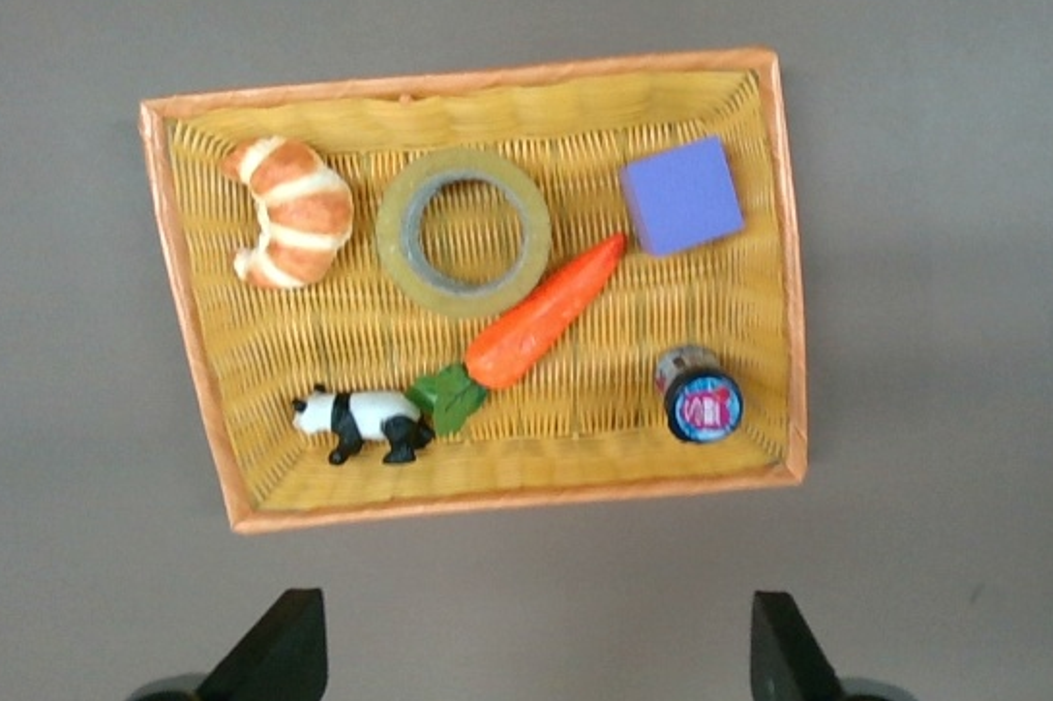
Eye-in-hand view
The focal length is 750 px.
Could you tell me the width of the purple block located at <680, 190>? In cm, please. Somewhere near 6.5 cm.
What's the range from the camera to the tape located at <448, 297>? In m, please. Roughly 0.491 m.
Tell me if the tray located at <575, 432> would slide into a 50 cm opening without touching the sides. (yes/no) Yes
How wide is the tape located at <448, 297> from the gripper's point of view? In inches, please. roughly 4.4 in
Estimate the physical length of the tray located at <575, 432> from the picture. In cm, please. Best guess, 39.7 cm.
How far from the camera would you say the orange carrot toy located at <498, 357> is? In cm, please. Close to 50.9 cm.
